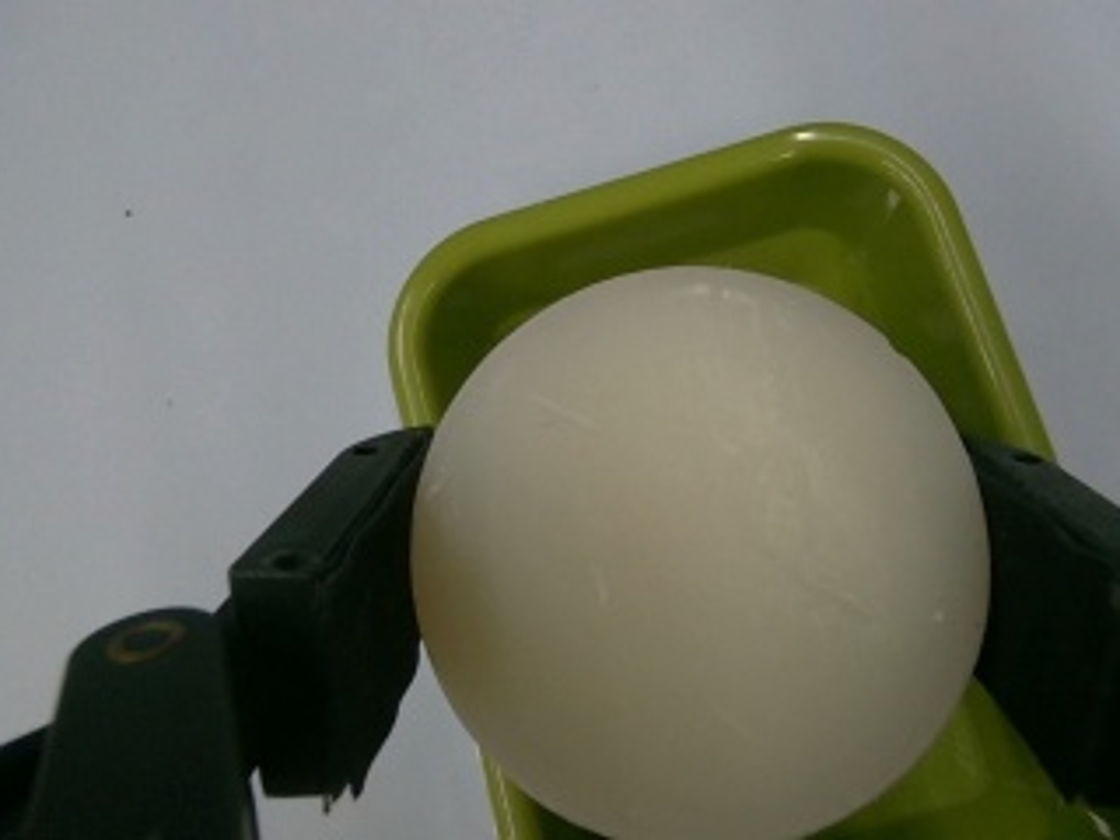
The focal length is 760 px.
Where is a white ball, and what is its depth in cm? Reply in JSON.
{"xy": [705, 565], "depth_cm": 7.5}
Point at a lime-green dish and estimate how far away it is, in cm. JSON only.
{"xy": [813, 204], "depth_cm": 12.8}
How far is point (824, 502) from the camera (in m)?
0.074
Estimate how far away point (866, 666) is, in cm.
7.5
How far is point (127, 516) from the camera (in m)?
0.158
